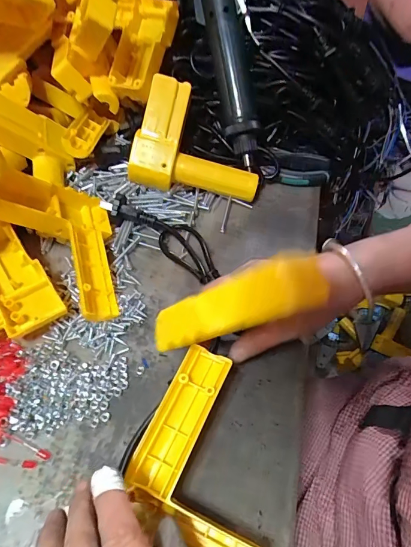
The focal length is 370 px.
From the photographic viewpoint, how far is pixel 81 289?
0.33 meters

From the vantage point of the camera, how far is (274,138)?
1.669 feet

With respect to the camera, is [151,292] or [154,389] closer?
[154,389]

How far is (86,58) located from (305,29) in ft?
0.84

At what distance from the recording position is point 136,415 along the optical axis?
292 millimetres

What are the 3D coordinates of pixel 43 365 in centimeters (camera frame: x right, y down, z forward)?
(-13.3, 7.7, 31.2)

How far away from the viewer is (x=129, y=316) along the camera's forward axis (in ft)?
1.13

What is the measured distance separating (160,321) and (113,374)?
0.09 metres

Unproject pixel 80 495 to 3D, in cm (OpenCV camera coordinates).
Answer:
(-7.2, 12.9, 21.5)

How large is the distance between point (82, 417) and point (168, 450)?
8.1 cm

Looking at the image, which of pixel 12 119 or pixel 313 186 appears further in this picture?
pixel 313 186

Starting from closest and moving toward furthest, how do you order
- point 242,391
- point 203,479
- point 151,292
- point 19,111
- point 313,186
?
point 203,479 → point 242,391 → point 151,292 → point 19,111 → point 313,186

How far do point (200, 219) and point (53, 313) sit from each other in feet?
0.63

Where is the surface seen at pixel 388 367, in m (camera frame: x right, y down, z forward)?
(0.247, 0.127, 0.483)

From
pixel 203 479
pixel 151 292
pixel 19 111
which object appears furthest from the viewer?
pixel 19 111

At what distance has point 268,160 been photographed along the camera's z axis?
464mm

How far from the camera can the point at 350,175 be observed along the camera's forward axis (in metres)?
0.54

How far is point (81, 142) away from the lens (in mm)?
444

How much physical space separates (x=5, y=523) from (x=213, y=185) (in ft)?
1.15

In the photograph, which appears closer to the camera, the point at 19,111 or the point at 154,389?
the point at 154,389

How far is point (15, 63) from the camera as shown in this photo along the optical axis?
415 millimetres

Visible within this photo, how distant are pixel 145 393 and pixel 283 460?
119 millimetres

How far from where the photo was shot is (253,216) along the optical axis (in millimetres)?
446
